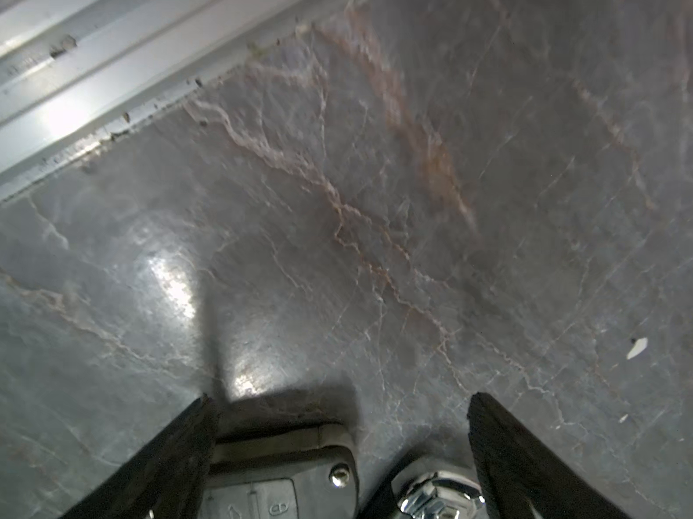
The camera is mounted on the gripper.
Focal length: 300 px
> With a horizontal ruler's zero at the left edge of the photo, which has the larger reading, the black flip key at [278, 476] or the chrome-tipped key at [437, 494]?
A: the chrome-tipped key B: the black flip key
A
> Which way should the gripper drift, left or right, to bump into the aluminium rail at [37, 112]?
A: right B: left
B
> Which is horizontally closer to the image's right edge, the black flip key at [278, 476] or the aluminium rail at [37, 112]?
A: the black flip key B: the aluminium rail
A
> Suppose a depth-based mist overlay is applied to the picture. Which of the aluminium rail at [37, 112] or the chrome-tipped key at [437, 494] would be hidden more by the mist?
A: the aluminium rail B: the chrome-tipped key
B
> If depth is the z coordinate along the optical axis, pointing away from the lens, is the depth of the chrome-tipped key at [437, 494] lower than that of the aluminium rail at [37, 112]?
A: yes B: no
B
